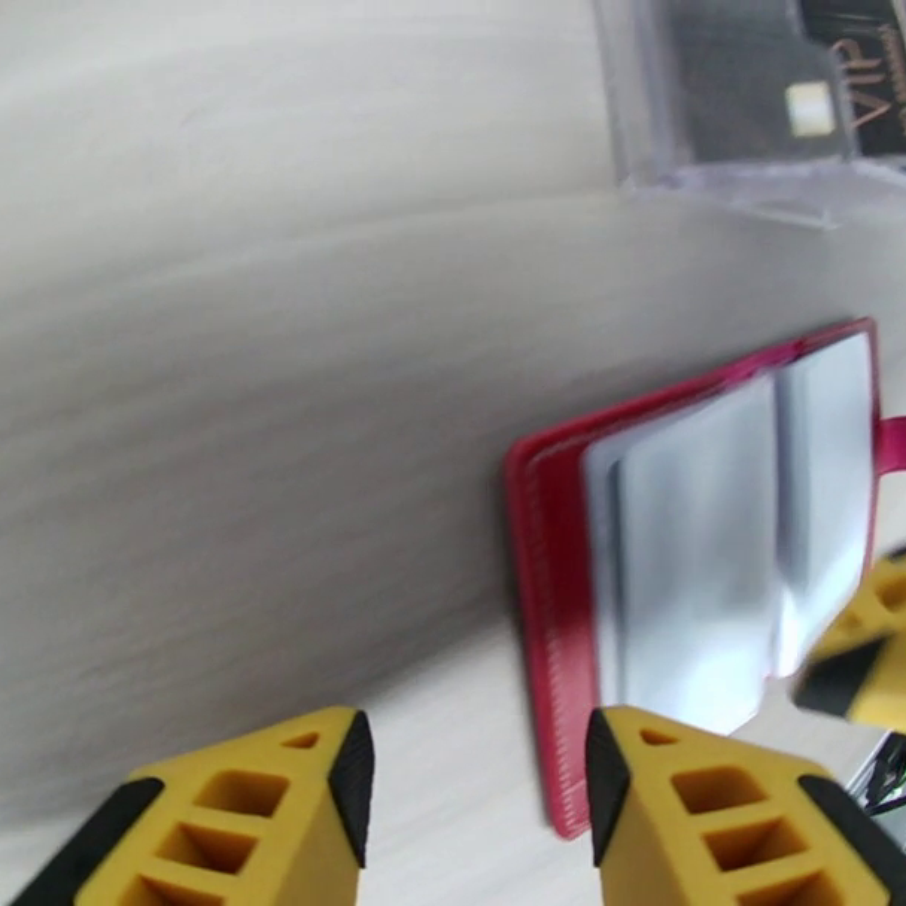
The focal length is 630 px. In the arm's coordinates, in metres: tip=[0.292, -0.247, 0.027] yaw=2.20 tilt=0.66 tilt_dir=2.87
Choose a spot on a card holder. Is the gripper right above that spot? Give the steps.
Card holder: at (678, 568)
Where the gripper would land: (416, 706)
Offset right in the image ≈ 0.064 m
Offset up in the image ≈ 0.018 m
Image right, in the arm's axes = (cos(yaw), sin(yaw)) = (cos(2.20), sin(2.20)) = (-0.589, 0.808)
Image up, in the arm's axes = (-sin(yaw), cos(yaw)) = (-0.808, -0.589)
Move = offset right × image right + offset up × image up = 0.064 × (-0.589, 0.808) + 0.018 × (-0.808, -0.589) = (-0.052, 0.041) m
Goal = tip + move = (0.292, -0.247) + (-0.052, 0.041) = (0.240, -0.206) m
Distance to move = √((-0.052)² + 0.041²) = 0.066 m
Lined up (within 0.02 m)? 0.066 ≥ 0.02, so no
